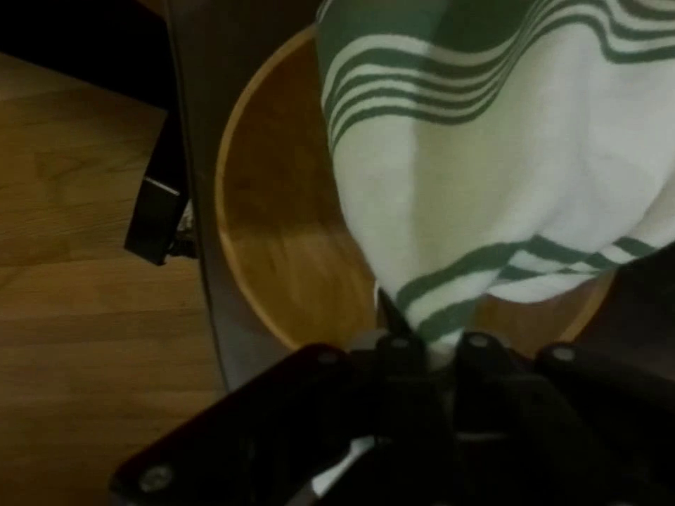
- The point at (74,289) vs the point at (223,331), which is nearer the lens? Use a full sentence.
- Comparing the point at (74,289) with the point at (223,331), the nearer to the camera is the point at (223,331).
- Which one is closer to the lens, the point at (46,329) or the point at (658,299), in this image? Use a full sentence.
- Between the point at (46,329) and the point at (658,299), the one that comes first in depth is the point at (658,299).
- What's the depth of the point at (15,78) in this frame? Report lengths in m. Round it. Tell me briefly.
- The point at (15,78) sits 1.06 m from the camera.
- What is the direct line distance between the point at (223,331) and the point at (349,358)? Report lengths in m. Round it. Use a full sentence.
- Taking depth into account, the point at (223,331) and the point at (349,358) are 0.47 m apart.
- distance from camera to the point at (57,289)? Report lengths in m. Round it. Use a full sentence.
- The distance between the lens and the point at (57,289) is 1.09 m.
- How much distance separates the camera from the point at (349,358)? Report lengths in m. Round it. Tell me briefly.
- The point at (349,358) is at a depth of 0.12 m.
- Estimate the real-world distance between the point at (15,78) and the point at (46,329). Report lengths in m. Round it. Use a full sentence.
- The point at (15,78) and the point at (46,329) are 0.54 m apart.
